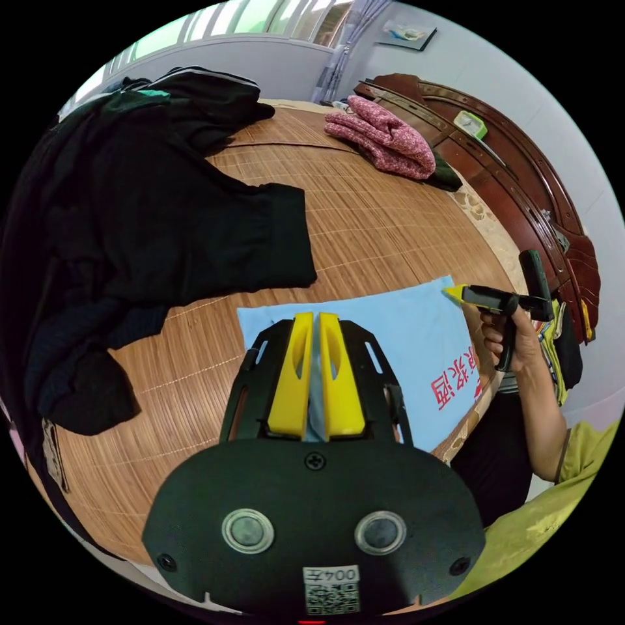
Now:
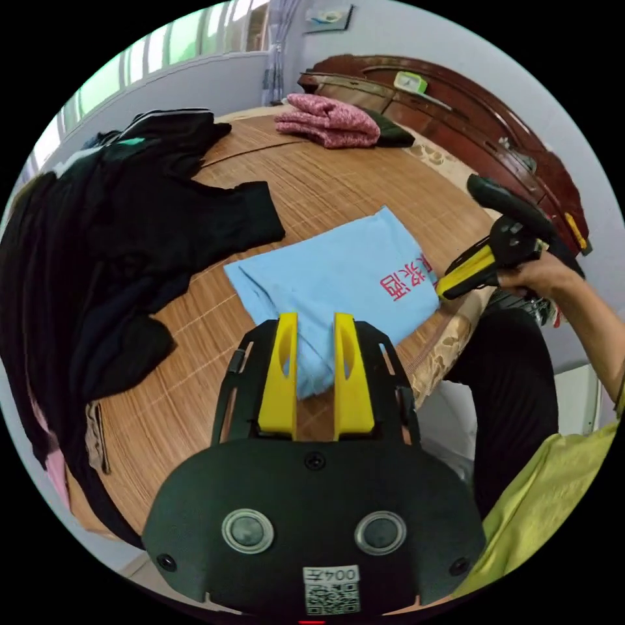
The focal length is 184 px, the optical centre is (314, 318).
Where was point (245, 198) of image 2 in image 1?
[272, 204]
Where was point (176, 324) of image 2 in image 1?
[140, 380]
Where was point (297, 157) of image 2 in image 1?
[343, 170]
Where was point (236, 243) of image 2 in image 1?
[243, 279]
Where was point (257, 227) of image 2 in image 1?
[279, 257]
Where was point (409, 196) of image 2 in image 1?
[453, 256]
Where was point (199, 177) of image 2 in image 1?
[219, 158]
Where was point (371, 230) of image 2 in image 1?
[421, 303]
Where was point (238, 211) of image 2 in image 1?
[257, 223]
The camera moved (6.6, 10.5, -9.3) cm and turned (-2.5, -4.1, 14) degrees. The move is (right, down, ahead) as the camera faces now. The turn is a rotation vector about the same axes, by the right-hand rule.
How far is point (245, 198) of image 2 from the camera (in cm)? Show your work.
Same point in image 1: (272, 204)
Lens distortion: too large to triangulate
Depth by eye ≈ 37.3 cm
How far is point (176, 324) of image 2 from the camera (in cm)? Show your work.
Same point in image 1: (140, 380)
Lens distortion: too large to triangulate
Depth by eye ≈ 27.1 cm
